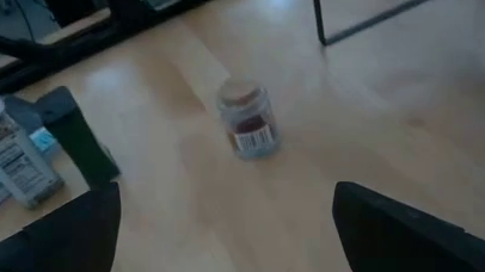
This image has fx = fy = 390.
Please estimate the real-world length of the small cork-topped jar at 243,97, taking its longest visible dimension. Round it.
6 cm
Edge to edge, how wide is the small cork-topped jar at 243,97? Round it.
4 cm
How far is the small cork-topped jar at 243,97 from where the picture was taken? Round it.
29 cm
